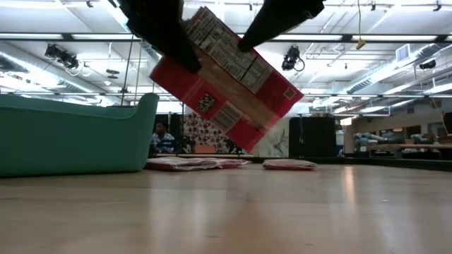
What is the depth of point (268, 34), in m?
0.256
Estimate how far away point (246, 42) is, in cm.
26.6
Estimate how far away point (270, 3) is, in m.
0.243
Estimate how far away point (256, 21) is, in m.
0.254
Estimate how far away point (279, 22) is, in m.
0.248
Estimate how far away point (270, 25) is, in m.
0.253
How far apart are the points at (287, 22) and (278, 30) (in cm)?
1.2
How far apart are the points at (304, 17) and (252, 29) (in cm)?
5.7
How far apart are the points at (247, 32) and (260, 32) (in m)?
0.015
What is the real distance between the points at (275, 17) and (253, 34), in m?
0.028
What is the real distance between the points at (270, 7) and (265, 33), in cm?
2.6
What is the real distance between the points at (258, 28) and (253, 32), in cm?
0.8
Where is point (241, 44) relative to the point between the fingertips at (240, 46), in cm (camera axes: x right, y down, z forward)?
0.1, 0.0, -0.6
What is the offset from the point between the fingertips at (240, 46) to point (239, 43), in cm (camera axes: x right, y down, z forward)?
-0.2, -0.2, -0.6
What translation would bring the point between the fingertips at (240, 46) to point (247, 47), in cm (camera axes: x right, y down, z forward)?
0.8, 0.3, -0.7
